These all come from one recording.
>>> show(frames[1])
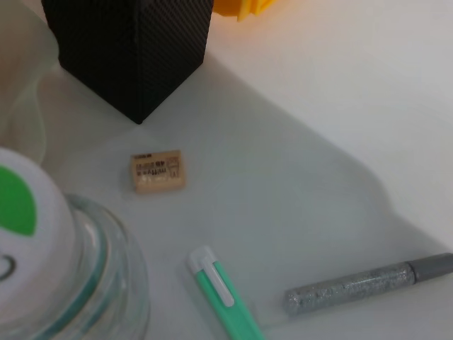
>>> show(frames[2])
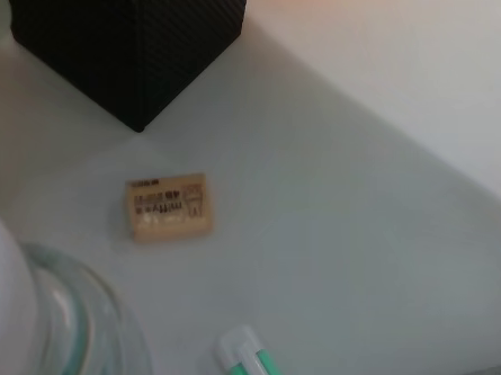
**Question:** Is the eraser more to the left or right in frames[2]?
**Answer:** left

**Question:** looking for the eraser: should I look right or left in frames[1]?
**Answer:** left

